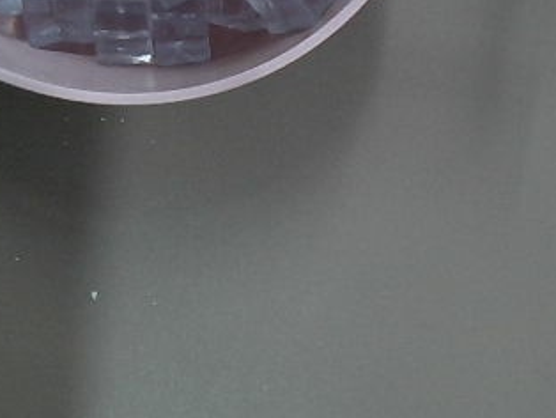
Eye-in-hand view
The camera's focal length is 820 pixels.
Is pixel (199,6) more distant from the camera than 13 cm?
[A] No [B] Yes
[B]
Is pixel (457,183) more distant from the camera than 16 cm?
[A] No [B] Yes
[B]
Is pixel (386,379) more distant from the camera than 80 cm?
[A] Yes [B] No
[B]
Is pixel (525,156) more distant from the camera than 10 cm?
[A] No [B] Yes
[B]
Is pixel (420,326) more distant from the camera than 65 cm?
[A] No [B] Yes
[A]
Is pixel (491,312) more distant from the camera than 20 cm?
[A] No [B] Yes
[B]
